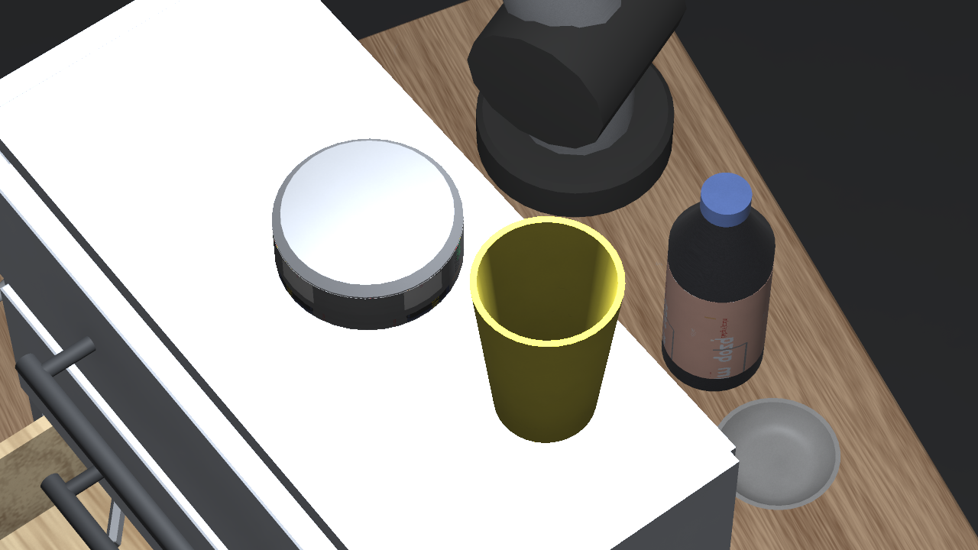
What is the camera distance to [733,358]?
223.0 centimetres

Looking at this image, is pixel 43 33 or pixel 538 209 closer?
pixel 538 209

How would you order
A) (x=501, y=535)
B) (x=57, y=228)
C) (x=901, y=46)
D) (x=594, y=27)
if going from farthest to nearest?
(x=901, y=46), (x=594, y=27), (x=57, y=228), (x=501, y=535)

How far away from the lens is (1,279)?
90.82 inches

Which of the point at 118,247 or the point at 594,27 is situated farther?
the point at 594,27

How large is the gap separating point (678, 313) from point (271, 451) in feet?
2.158

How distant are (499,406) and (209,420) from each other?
13.2 centimetres

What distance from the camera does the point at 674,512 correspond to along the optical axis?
1.574m

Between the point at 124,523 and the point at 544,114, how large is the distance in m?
0.455

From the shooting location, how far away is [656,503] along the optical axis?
157.0 centimetres

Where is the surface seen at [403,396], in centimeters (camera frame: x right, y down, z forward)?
(-3.7, 5.3, 160.0)

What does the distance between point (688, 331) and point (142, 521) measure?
64.4 centimetres

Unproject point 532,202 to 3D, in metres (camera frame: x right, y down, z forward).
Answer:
(0.028, -0.046, 2.323)

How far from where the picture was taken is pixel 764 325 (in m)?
2.231

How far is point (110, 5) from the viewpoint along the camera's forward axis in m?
3.594

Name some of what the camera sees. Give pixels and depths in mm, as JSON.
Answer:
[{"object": "bowl", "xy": [782, 453], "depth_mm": 2231}, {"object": "can", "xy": [368, 234], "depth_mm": 1605}]

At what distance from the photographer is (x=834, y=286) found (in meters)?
3.411

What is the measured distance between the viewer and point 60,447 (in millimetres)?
1907
